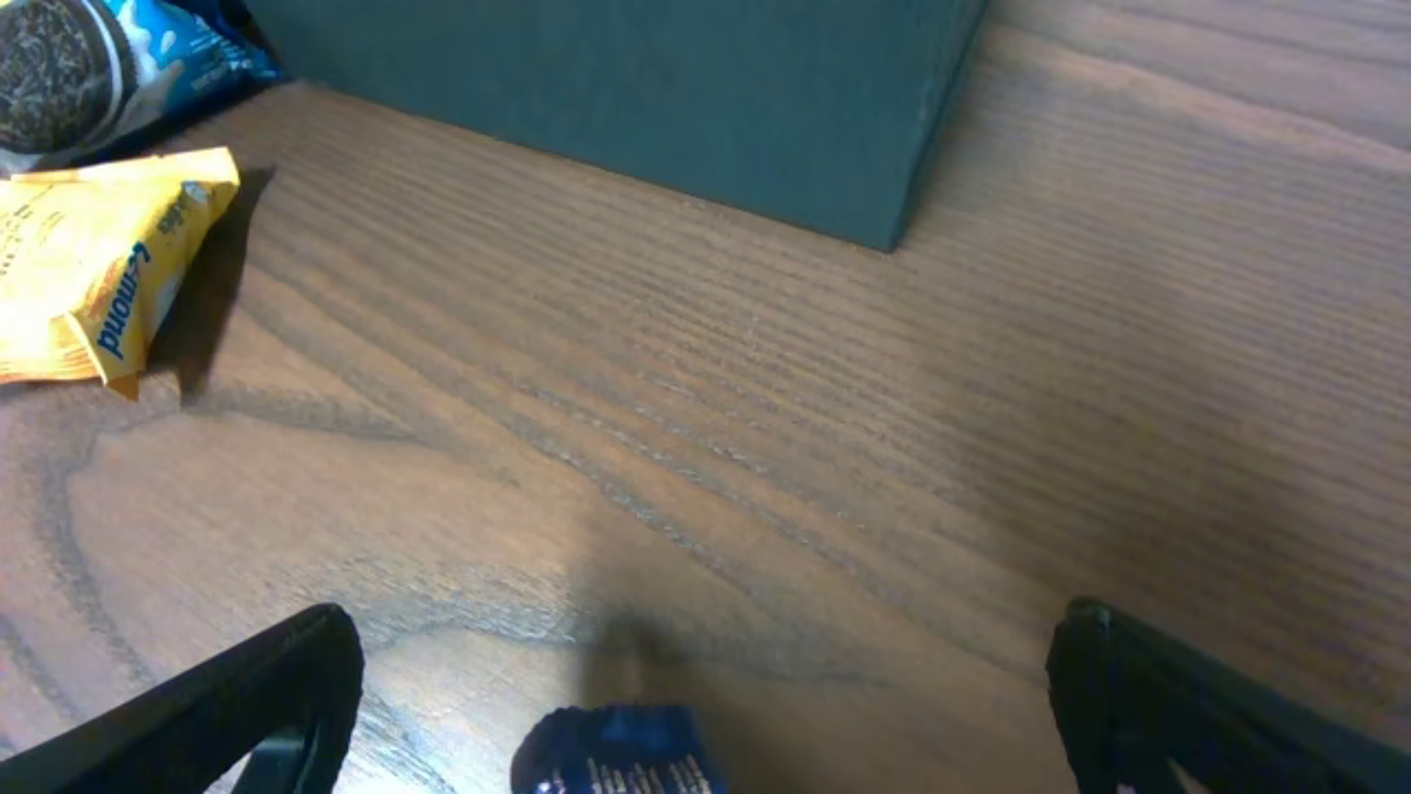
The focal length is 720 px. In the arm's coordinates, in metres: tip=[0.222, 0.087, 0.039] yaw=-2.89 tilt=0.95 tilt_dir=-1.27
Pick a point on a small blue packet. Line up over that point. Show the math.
Small blue packet: pixel (620, 748)
Where the gripper would land: (716, 702)
Error right in the picture ~ -0.015 m
Error up in the picture ~ -0.010 m
Picture right, in the arm's axes = (cos(yaw), sin(yaw)) = (cos(-2.89), sin(-2.89)) = (-0.969, -0.249)
Picture up, in the arm's axes = (-sin(yaw), cos(yaw)) = (0.249, -0.969)
Move = error right * picture right + error up * picture up = -0.015 * (-0.969, -0.249) + (-0.010) * (0.249, -0.969) = (0.012, 0.013) m
New position = tip + move = (0.222, 0.087) + (0.012, 0.013) = (0.234, 0.100) m
Distance to move = sqrt(0.012**2 + 0.013**2) = 0.018 m
Lined up before the move (within 0.02 m)? 0.018 < 0.02, so yes
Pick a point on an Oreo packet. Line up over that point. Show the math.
Oreo packet: pixel (115, 65)
Where the gripper would land: (716, 702)
Error right in the picture ~ -0.169 m
Error up in the picture ~ 0.163 m
Picture right, in the arm's axes = (cos(yaw), sin(yaw)) = (cos(-2.89), sin(-2.89)) = (-0.969, -0.249)
Picture up, in the arm's axes = (-sin(yaw), cos(yaw)) = (0.249, -0.969)
Move = error right * picture right + error up * picture up = -0.169 * (-0.969, -0.249) + 0.163 * (0.249, -0.969) = (0.204, -0.116) m
New position = tip + move = (0.222, 0.087) + (0.204, -0.116) = (0.426, -0.029) m
Distance to move = sqrt(0.204**2 + (-0.116)**2) = 0.235 m
Lined up before the move (within 0.02 m)? 0.235 >= 0.02, so no
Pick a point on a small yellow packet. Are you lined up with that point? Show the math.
Small yellow packet: pixel (104, 223)
Where the gripper would land: (716, 702)
Error right in the picture ~ -0.150 m
Error up in the picture ~ 0.106 m
Picture right, in the arm's axes = (cos(yaw), sin(yaw)) = (cos(-2.89), sin(-2.89)) = (-0.969, -0.249)
Picture up, in the arm's axes = (-sin(yaw), cos(yaw)) = (0.249, -0.969)
Move = error right * picture right + error up * picture up = -0.150 * (-0.969, -0.249) + 0.106 * (0.249, -0.969) = (0.172, -0.065) m
New position = tip + move = (0.222, 0.087) + (0.172, -0.065) = (0.394, 0.022) m
Distance to move = sqrt(0.172**2 + (-0.065)**2) = 0.184 m
Lined up (within 0.02 m)? 0.184 >= 0.02, so no
